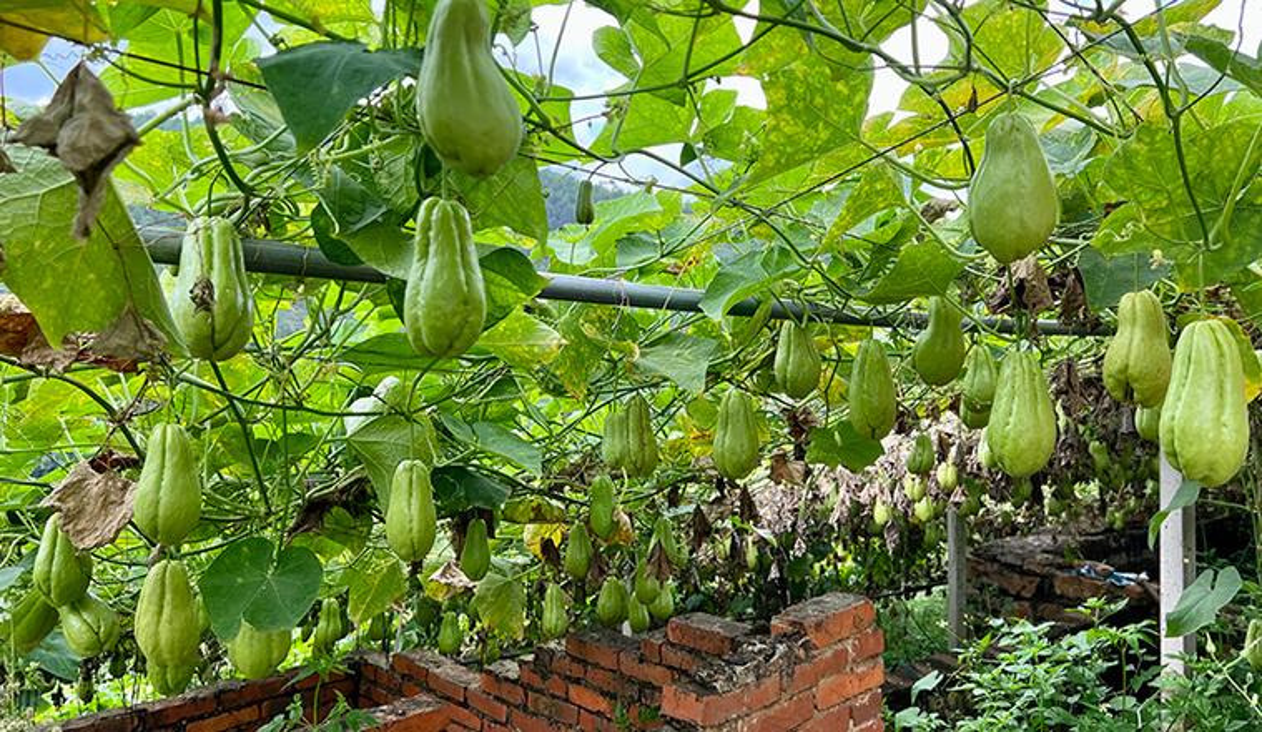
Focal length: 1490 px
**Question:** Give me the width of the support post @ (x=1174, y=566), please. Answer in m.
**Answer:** 0.08m

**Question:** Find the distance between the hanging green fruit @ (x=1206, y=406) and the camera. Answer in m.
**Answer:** 1.29m

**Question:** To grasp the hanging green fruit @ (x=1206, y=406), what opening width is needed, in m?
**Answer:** 0.07m

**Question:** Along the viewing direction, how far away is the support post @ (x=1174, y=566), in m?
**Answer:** 3.32m

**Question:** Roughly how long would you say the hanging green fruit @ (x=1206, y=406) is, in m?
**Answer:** 0.14m

